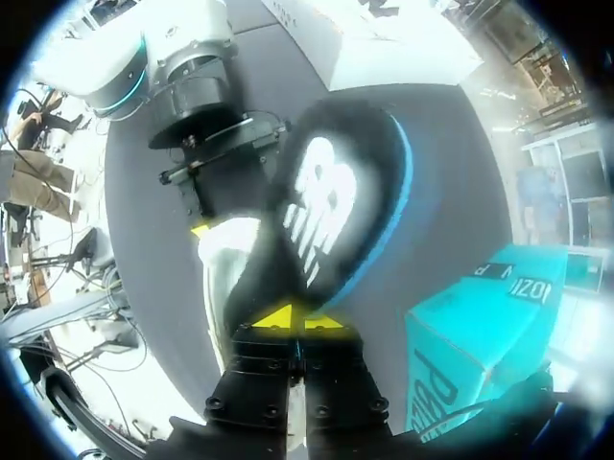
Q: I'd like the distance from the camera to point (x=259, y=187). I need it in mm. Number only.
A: 226
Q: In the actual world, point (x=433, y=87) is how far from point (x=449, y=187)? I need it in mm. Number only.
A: 187
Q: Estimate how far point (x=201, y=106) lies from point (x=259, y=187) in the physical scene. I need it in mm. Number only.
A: 128
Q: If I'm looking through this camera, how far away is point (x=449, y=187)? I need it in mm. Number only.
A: 231
